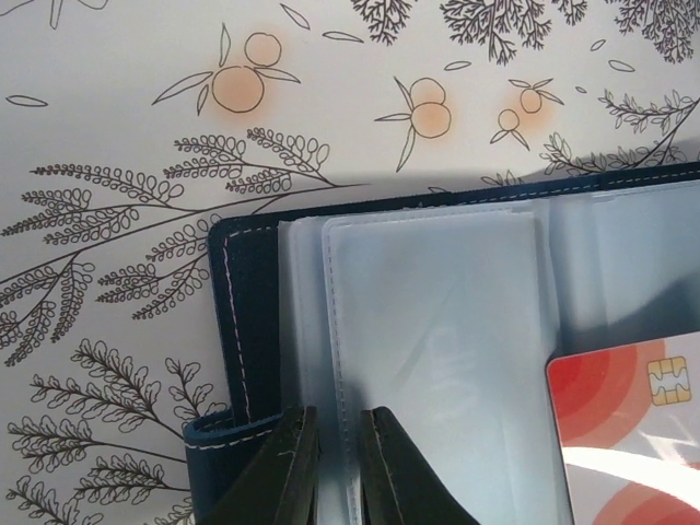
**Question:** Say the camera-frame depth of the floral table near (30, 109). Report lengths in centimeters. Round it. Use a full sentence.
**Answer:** From the viewpoint of this photo, the floral table near (30, 109) is 9 cm away.

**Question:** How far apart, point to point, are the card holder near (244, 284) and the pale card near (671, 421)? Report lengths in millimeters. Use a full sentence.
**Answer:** The straight-line distance between the card holder near (244, 284) and the pale card near (671, 421) is 106 mm.

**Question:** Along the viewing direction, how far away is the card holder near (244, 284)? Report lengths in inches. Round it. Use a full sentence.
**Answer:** Relative to the camera, the card holder near (244, 284) sits at a depth of 4 in.

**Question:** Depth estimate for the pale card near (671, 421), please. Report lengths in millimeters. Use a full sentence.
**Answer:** The camera is separated from the pale card near (671, 421) by 115 mm.

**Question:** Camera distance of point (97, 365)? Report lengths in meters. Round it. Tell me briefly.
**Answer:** The depth of point (97, 365) is 0.10 m.

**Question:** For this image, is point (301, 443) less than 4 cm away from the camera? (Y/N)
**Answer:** N

